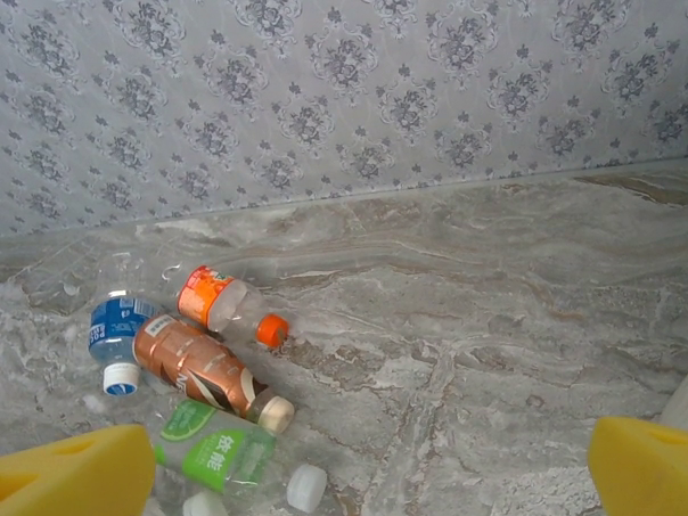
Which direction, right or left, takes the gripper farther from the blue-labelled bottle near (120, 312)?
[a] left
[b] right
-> [b] right
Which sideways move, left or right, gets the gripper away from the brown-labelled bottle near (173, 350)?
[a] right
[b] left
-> [a] right
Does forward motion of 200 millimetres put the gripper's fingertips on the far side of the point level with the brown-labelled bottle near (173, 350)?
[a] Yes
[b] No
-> [b] No
